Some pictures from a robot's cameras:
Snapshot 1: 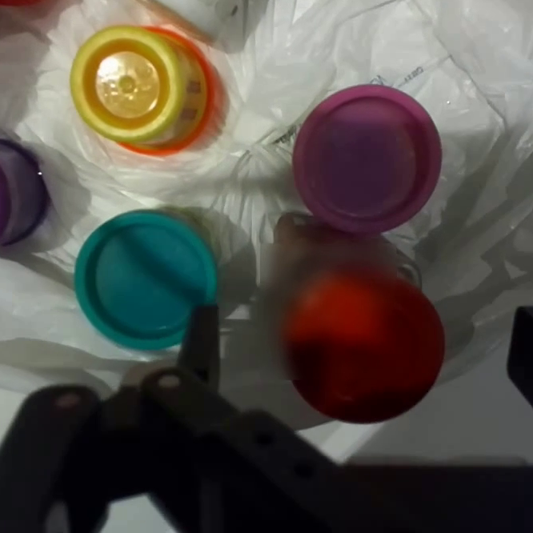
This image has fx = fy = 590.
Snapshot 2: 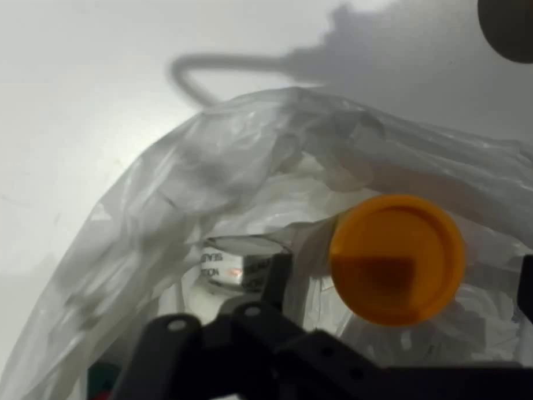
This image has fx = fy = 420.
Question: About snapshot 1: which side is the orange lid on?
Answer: right

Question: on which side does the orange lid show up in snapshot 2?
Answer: right

